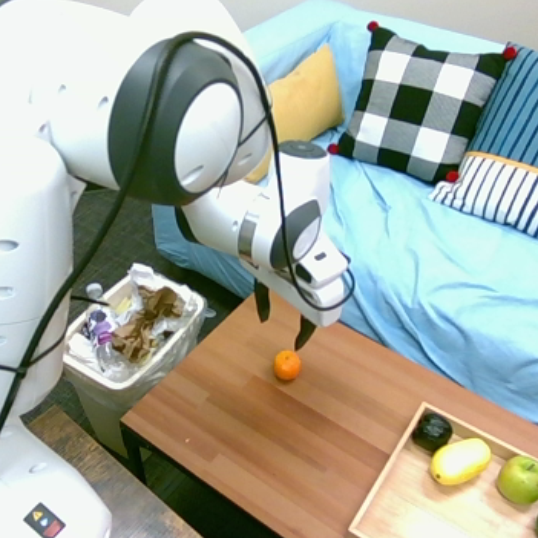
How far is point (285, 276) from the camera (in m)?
0.92
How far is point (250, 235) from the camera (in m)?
0.75
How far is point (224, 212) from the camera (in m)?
0.77
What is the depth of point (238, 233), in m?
0.76
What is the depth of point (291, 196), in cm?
75.5
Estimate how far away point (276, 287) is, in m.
0.95
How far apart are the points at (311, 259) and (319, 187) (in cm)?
10.8
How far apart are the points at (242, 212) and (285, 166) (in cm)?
8.3
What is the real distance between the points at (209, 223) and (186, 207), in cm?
3.6
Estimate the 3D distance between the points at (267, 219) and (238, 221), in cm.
3.9
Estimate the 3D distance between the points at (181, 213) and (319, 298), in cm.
23.4
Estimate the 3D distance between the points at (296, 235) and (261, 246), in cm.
4.5
